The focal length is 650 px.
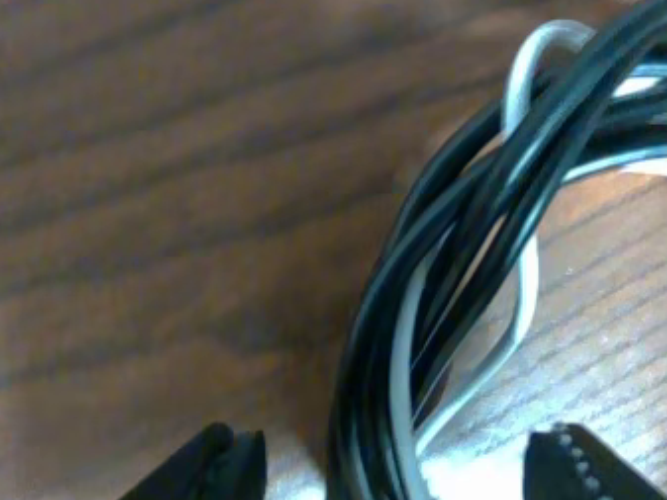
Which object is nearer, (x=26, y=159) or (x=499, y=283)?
(x=499, y=283)

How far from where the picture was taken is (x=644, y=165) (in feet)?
0.332

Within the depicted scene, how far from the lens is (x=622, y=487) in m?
0.070

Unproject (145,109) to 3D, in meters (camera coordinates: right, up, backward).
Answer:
(-0.032, 0.025, -0.115)

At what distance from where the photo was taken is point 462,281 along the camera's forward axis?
97 millimetres

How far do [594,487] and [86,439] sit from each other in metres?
0.087

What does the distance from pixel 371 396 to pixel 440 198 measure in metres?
0.032

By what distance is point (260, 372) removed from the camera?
0.389 ft

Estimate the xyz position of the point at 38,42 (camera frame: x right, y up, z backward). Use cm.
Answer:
(-5.0, 3.6, -11.4)

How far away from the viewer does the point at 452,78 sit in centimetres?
11.6

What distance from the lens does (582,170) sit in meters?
0.098

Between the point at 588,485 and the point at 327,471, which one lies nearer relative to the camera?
the point at 588,485

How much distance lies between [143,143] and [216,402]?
0.048m

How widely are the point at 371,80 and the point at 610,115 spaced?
0.042m

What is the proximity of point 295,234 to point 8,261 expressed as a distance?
4.9 centimetres

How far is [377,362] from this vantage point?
0.318ft

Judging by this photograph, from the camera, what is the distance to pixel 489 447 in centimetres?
12.0

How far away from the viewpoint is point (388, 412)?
0.097 metres

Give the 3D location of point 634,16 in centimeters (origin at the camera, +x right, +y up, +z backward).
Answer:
(4.3, 3.4, -8.8)

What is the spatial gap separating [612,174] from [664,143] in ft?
0.065

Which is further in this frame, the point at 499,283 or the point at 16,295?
the point at 16,295
